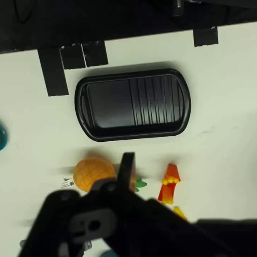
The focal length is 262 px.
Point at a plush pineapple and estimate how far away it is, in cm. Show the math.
Position in the image: (93, 173)
Endpoints: (73, 182), (110, 161)
Size in pixels = sqrt((110 - 73)**2 + (182 - 161)**2) = 43 px
Physical size ~ 9.6 cm
Distance = focal length * physical size / size in pixels = 262 * 9.6 / 43 = 58.5 cm
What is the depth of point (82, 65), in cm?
58.1
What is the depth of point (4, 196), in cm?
73.3
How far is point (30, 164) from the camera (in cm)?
68.8
